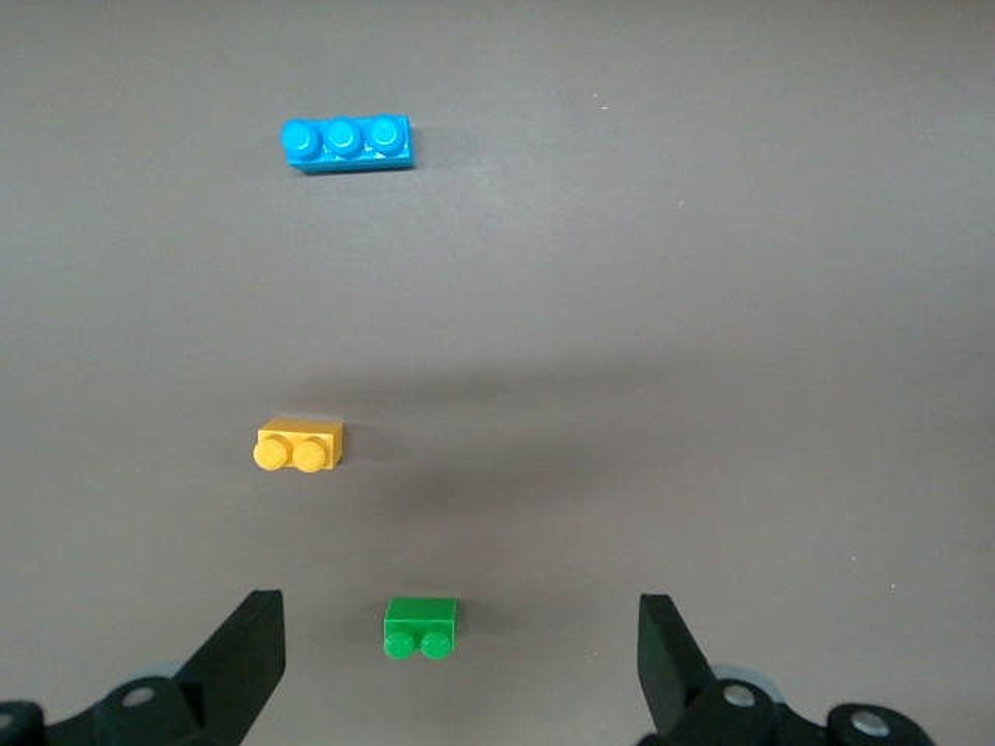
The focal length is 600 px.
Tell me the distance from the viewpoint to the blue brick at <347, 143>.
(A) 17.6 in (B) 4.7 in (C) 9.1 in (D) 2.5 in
A
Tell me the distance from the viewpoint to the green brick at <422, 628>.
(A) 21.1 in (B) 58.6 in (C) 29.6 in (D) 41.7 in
A
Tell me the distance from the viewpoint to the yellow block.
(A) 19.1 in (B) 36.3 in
A
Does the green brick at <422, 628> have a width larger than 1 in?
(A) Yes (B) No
A
